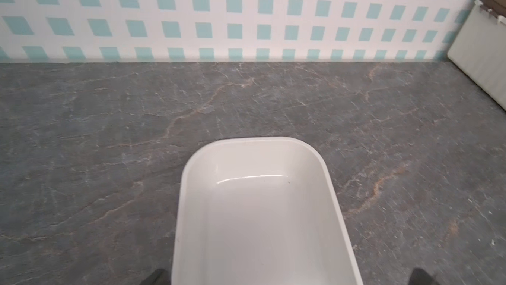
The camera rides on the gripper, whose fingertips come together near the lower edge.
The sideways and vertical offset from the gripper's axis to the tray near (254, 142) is 3.8cm left and 4.9cm down.
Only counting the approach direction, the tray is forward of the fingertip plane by 21.0cm.
